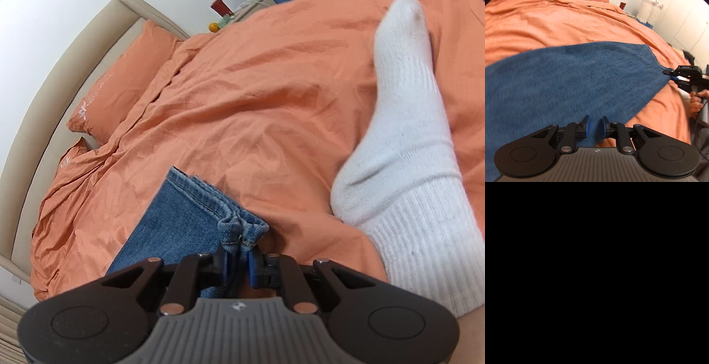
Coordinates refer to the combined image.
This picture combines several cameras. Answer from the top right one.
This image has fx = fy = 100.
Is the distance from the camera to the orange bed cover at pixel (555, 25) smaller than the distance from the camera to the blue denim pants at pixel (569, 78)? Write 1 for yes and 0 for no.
0

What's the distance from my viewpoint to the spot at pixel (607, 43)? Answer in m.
Somewhere near 0.283 m.

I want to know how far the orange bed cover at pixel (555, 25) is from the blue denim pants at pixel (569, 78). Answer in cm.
Best guess: 24.7 cm.

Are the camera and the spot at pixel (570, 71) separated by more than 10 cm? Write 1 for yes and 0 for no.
1

